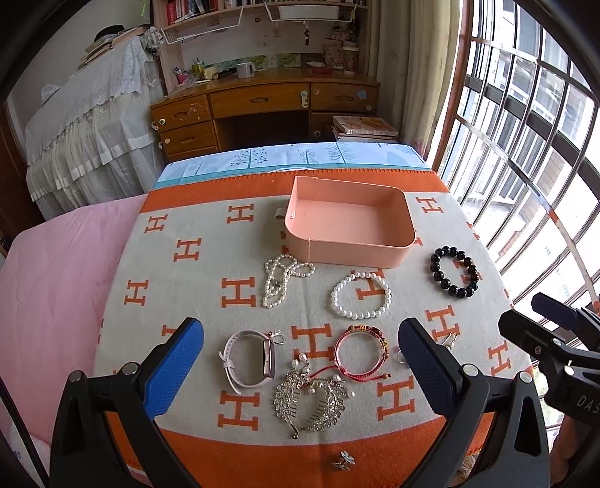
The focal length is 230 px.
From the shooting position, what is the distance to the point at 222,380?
0.732ft

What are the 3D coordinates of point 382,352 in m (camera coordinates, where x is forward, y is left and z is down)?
(0.235, -0.096, 0.112)

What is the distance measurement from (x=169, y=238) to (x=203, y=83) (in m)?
1.196

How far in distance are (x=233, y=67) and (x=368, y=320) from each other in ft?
5.273

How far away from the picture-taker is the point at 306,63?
1.137 meters

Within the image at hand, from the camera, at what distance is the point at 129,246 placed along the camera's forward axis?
0.346 meters

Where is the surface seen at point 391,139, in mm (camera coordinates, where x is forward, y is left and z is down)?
(834, -393, -488)

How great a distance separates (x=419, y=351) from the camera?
0.276 feet

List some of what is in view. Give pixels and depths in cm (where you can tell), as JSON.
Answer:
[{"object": "crystal hair comb", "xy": [311, 402], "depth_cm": 20.7}, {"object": "red cord bracelet", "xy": [360, 351]}, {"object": "white watch", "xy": [249, 359], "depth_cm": 23.9}, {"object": "pearl necklace", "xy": [279, 280]}, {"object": "blanket", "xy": [195, 293], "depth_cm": 29.0}, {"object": "black bead bracelet", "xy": [454, 272]}]

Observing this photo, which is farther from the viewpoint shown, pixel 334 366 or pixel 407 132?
pixel 407 132

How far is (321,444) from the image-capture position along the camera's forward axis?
0.584ft

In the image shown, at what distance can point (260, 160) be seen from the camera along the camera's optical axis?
48.5cm

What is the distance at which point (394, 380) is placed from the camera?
0.705 ft

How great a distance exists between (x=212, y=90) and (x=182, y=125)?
258mm

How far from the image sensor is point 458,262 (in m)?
0.303

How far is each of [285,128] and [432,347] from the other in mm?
1475

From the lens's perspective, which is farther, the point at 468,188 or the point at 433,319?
the point at 468,188
